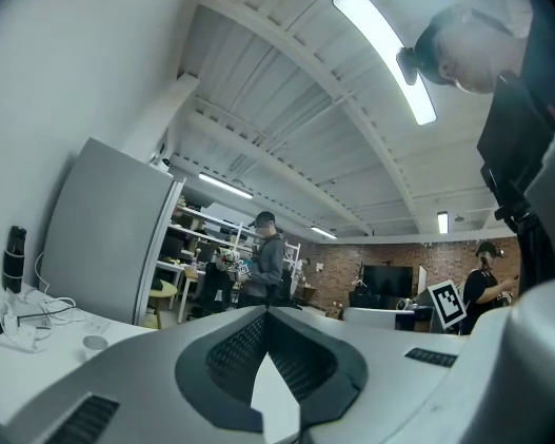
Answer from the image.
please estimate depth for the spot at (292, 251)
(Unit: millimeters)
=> 4453mm
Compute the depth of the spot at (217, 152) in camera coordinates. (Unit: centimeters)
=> 278cm
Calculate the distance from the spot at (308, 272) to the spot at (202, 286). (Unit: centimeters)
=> 362cm
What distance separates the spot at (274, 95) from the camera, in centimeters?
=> 155cm
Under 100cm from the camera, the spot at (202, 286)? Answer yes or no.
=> No
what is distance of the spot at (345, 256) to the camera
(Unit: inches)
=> 173in
